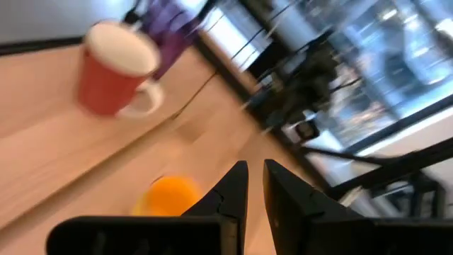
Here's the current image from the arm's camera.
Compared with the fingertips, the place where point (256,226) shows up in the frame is lower.
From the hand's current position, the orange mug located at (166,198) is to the left.
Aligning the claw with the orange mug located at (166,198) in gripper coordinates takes 11.0 cm left and 17.3 cm down.
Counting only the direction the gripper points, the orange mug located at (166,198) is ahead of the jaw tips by 20.9 cm.
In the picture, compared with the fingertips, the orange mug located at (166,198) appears lower.
